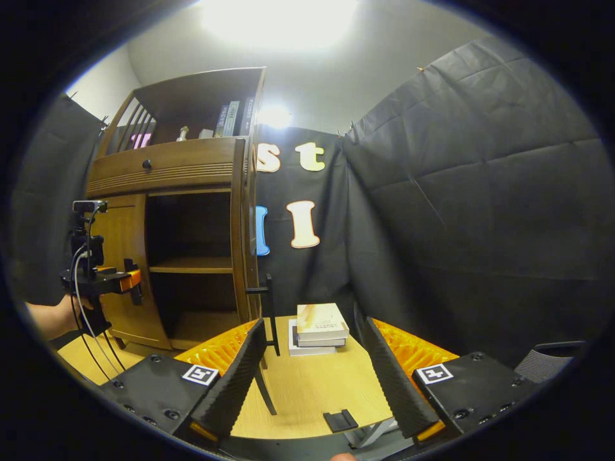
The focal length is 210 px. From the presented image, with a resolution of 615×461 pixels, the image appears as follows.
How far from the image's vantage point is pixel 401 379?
0.197 ft

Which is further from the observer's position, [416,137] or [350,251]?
[350,251]

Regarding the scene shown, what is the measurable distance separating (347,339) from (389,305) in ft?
1.019

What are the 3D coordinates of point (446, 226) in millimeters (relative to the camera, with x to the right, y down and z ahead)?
(453, -16, 563)

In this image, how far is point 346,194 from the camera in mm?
1316

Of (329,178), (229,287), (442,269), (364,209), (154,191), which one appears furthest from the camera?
(329,178)

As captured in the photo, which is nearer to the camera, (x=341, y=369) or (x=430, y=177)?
(x=341, y=369)

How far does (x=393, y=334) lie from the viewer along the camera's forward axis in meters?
0.107

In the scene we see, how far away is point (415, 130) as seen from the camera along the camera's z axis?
0.672m

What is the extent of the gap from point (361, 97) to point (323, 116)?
0.366 meters

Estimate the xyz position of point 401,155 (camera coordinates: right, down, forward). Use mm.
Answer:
(405, -370, 773)

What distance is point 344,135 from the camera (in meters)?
1.413

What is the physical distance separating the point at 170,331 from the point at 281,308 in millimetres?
768

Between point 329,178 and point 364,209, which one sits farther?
point 329,178

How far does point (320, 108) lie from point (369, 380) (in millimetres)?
1784

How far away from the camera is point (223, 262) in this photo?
525 mm

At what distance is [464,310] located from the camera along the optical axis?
1.537 feet

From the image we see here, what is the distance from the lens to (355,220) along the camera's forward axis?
1178 millimetres

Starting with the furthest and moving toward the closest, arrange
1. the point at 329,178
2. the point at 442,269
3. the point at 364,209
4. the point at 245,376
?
the point at 329,178
the point at 364,209
the point at 442,269
the point at 245,376

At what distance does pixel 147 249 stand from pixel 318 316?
0.631 meters

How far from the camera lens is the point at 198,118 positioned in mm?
734

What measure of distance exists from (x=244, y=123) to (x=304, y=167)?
0.763 meters

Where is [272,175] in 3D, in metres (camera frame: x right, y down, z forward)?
(-0.225, -0.403, 1.268)
